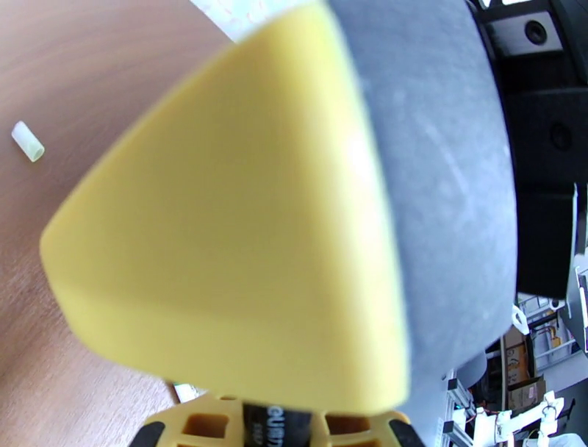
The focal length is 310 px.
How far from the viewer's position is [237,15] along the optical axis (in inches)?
19.62

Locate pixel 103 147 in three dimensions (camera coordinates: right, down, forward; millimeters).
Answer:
(-156, -76, 234)

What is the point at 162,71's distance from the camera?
319 mm

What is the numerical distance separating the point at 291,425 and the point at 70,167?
0.808 feet

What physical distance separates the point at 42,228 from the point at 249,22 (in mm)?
540

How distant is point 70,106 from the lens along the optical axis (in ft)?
0.71

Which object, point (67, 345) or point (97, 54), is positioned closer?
point (67, 345)

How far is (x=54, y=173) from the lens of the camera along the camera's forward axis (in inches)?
7.54

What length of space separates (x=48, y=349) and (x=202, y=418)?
15.9cm

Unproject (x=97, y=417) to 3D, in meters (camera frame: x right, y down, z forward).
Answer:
(-0.123, 0.125, 0.151)

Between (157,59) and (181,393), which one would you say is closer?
(181,393)

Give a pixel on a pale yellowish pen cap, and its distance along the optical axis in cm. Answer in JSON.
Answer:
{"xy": [29, 140], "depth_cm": 16.7}

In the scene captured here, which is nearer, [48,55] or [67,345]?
[67,345]

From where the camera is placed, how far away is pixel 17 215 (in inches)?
6.28

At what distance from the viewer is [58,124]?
8.02 inches

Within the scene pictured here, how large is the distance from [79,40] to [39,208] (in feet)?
0.72

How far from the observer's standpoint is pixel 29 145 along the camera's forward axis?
168 mm

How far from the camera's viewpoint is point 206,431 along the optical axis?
0.211ft
